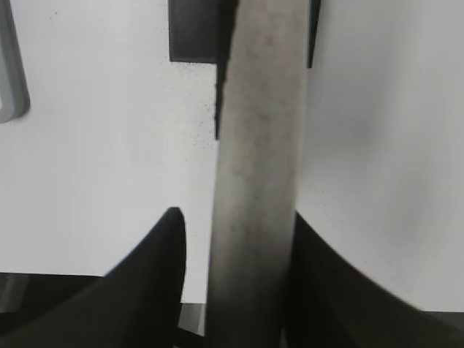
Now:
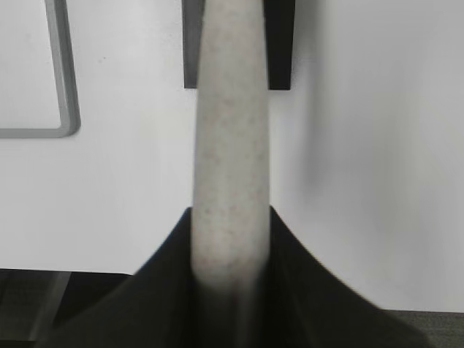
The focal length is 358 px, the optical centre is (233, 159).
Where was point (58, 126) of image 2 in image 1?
[0, 108]
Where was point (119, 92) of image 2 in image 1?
[80, 63]
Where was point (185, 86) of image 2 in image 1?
[171, 59]
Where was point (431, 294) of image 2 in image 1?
[443, 297]
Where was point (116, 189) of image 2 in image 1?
[83, 185]
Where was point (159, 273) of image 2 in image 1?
on the gripper
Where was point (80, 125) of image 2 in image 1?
[29, 105]
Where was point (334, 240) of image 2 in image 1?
[345, 244]
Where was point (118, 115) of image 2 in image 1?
[79, 93]
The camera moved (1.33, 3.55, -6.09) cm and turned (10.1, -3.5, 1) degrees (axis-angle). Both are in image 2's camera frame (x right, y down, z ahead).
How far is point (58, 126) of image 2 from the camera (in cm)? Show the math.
In image 1: (0, 108)
Lens distortion: small
Without the rotation = (0, 108) rotated by (-10.1, 3.5, -1) degrees = (31, 176)
Disparity in y = 176 - 126 = 50 px
Pixels from centre = 176 - 159 = 17 px
Depth = (focal length * move down - pixels from centre * move ahead) / disparity = (358 * 3.55 - 17 * (-6.09)) / 50 = (1270.9 - (-103.53)) / 50 = 1374.43 / 50 = 27.5 cm
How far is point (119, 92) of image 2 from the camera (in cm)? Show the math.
In image 1: (80, 63)
Lens distortion: small
Without the rotation = (80, 63) rotated by (-10.1, 3.5, -1) degrees = (108, 132)
Disparity in y = 132 - 92 = 40 px
Pixels from centre = 132 - 159 = -27 px
Depth = (focal length * move down - pixels from centre * move ahead) / disparity = (358 * 3.55 - (-27) * (-6.09)) / 40 = (1270.9 - 164.43) / 40 = 1106.47 / 40 = 27.7 cm
